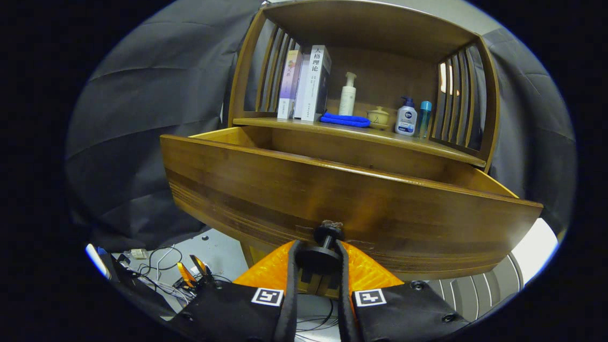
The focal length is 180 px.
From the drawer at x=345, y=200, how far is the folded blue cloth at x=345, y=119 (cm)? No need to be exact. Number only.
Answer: 36
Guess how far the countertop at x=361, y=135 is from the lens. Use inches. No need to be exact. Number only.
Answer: 10
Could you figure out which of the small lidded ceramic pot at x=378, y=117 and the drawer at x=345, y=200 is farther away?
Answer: small lidded ceramic pot
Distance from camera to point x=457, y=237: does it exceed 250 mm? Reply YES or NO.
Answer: NO
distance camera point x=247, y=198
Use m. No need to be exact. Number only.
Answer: 0.16
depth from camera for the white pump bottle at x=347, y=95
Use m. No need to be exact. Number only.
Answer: 0.46
